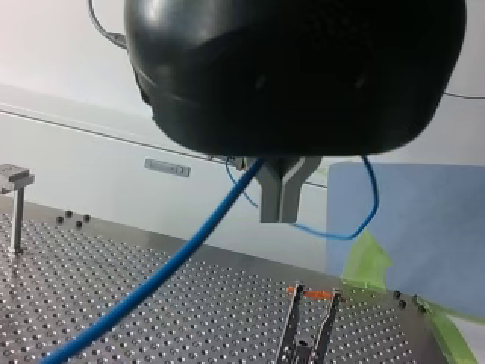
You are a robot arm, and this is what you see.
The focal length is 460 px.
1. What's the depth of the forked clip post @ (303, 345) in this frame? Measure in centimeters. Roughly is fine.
31 centimeters.
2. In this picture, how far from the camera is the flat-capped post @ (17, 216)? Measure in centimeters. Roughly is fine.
57 centimeters.
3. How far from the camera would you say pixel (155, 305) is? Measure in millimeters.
537 millimeters.
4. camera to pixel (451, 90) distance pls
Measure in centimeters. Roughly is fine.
123 centimeters.
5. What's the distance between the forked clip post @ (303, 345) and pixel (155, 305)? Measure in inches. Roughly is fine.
11 inches.
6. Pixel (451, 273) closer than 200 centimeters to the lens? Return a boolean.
True
